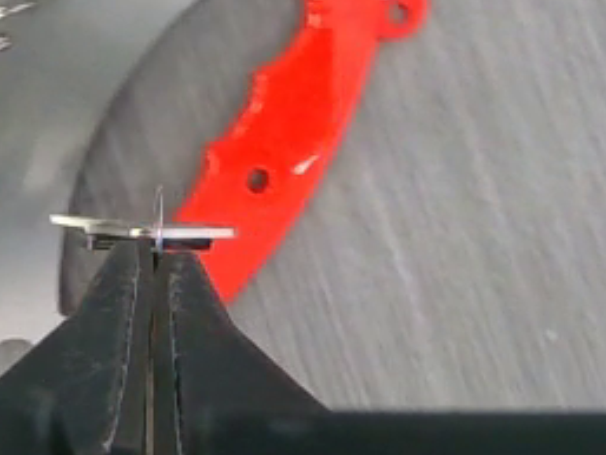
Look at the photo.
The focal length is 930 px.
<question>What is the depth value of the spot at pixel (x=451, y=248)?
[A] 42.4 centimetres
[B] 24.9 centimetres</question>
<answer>B</answer>
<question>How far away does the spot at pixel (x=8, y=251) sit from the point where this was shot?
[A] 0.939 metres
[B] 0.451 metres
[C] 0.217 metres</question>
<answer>C</answer>
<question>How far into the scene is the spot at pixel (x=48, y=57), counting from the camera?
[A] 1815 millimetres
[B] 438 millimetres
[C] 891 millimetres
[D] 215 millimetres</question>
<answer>D</answer>
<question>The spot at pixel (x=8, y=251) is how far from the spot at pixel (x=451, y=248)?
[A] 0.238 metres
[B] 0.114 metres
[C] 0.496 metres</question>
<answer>B</answer>
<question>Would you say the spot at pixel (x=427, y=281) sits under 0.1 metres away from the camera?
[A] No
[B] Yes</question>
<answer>A</answer>
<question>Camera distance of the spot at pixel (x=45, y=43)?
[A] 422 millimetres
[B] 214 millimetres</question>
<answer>B</answer>
